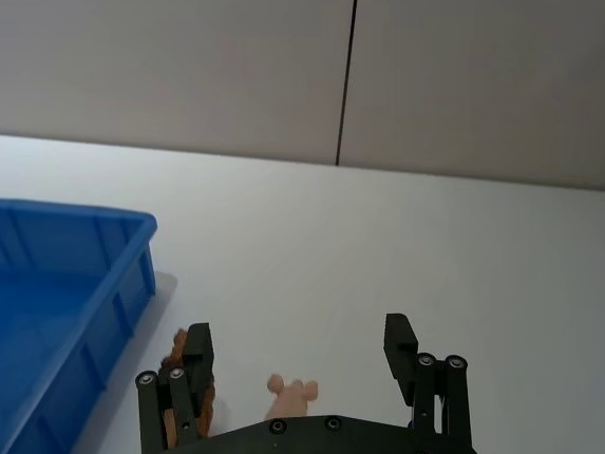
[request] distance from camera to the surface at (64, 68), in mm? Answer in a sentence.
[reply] In camera coordinates, the surface at (64, 68) has a depth of 527 mm.
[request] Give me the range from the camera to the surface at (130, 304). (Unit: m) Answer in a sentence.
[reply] The surface at (130, 304) is at a depth of 0.312 m.
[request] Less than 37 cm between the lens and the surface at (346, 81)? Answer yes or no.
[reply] No
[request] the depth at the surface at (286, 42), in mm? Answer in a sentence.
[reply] The distance from the camera to the surface at (286, 42) is 486 mm.
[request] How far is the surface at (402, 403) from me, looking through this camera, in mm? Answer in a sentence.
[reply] From the lens, the surface at (402, 403) is about 294 mm away.
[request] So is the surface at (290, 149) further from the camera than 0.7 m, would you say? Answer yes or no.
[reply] No
